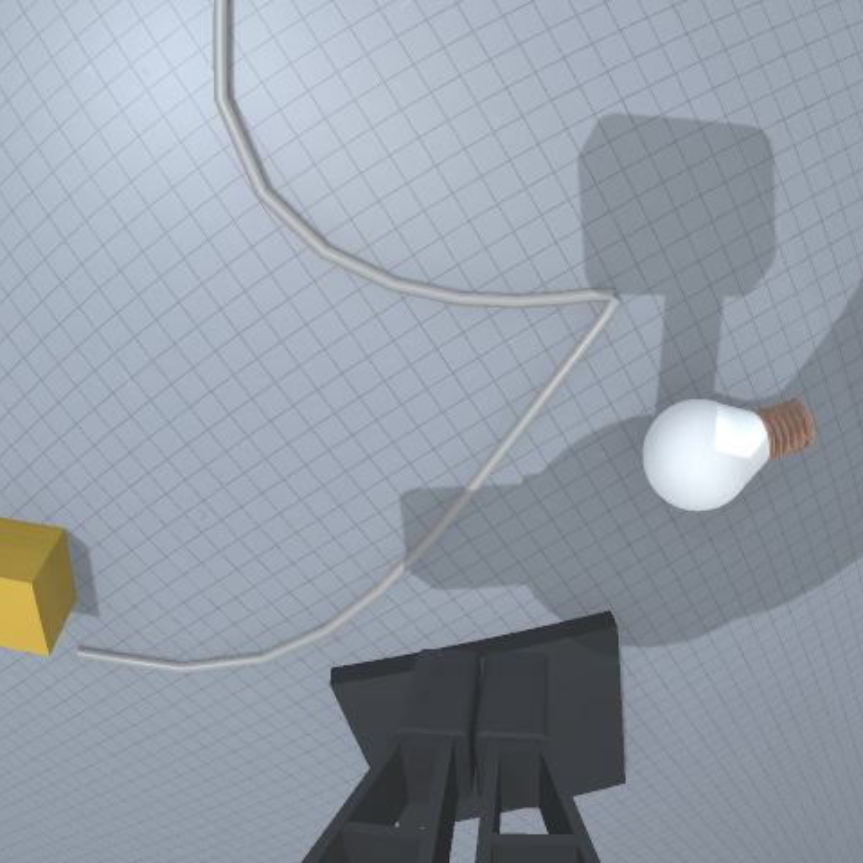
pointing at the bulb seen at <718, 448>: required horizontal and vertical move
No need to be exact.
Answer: The sideways and vertical offset from the gripper's axis to the bulb seen at <718, 448> is 60mm right and 16mm up.
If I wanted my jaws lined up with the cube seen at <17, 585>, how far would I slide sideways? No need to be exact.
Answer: The arm's lateral step to align the jaws with the cube seen at <17, 585> is 150mm left.
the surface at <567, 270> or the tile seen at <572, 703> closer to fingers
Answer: Of the two candidates, the surface at <567, 270> and the tile seen at <572, 703>, the one nearest the TCP is the surface at <567, 270>.
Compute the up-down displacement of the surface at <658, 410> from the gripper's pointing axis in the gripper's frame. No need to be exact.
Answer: Aligning the fingers with the surface at <658, 410>, as seen in the wrist camera, takes a vertical move of 19mm up.
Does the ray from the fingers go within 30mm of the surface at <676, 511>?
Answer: Nope.
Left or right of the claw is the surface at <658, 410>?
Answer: Horizontally, the surface at <658, 410> is offset from the gripper to the right.
